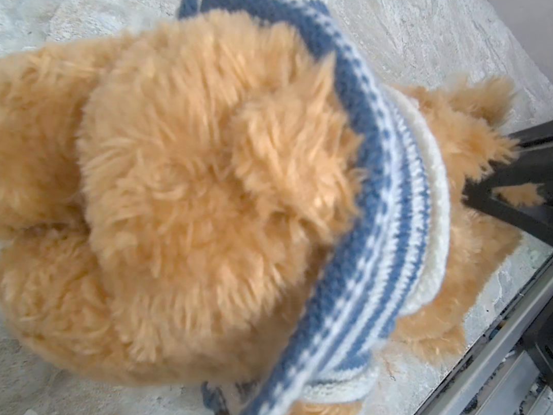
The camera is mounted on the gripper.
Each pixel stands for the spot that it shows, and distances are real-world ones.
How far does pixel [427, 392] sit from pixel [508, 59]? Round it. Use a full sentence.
A straight line from pixel [508, 59] to pixel [427, 392] would be 0.46 m long.
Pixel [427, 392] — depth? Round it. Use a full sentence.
The distance from the camera to pixel [427, 392] is 0.26 m.
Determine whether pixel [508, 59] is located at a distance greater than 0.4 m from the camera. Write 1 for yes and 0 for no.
1
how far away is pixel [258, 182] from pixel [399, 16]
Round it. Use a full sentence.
Pixel [399, 16] and pixel [258, 182] sit about 0.46 m from each other.
